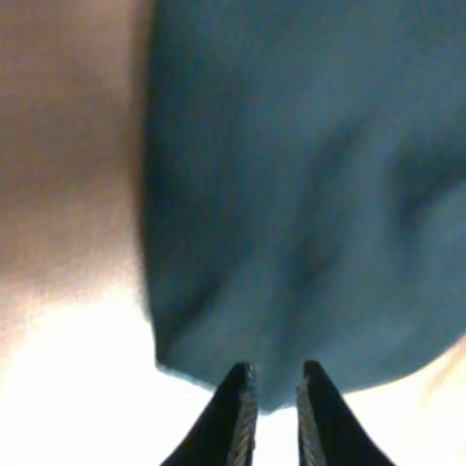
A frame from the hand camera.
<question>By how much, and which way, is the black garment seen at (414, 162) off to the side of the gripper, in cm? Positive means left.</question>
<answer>-7.0</answer>
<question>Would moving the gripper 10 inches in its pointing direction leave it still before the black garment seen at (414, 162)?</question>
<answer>No</answer>
